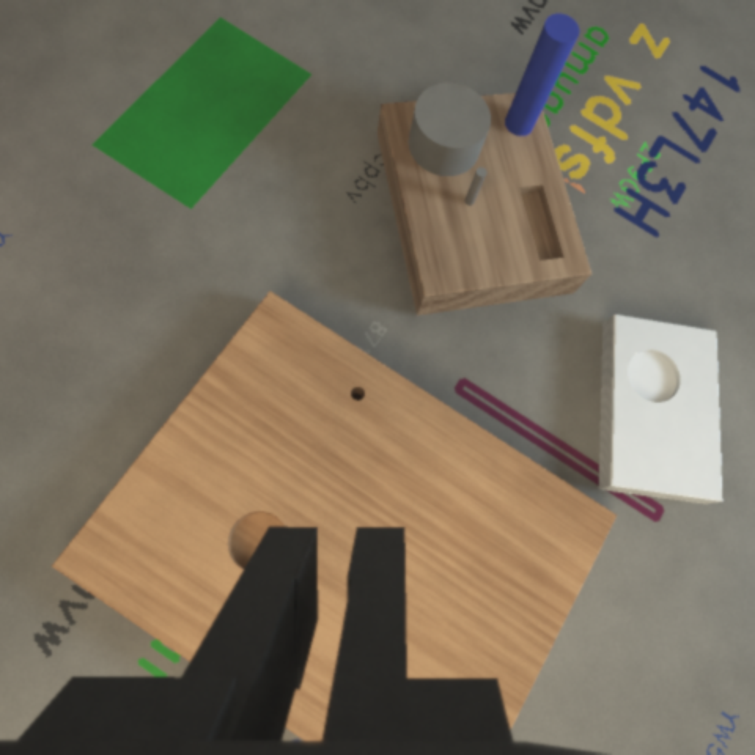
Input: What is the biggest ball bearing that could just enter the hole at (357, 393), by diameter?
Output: 5 mm
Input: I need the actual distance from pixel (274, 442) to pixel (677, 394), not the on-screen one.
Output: 157 mm
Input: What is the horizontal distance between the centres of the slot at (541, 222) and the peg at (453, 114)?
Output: 51 mm
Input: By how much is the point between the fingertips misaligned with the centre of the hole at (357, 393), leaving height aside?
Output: 63 mm
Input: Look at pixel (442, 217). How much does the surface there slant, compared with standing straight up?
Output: 90°
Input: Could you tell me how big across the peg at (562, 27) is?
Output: 13 mm
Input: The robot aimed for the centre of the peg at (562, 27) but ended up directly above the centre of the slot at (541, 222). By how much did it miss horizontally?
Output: 47 mm
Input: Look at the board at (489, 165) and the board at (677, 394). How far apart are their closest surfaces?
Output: 18 mm
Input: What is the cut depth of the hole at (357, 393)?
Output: 10 mm
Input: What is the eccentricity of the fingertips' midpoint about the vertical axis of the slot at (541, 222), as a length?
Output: 157 mm
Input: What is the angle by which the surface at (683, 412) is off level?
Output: 0°
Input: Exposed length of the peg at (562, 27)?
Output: 50 mm
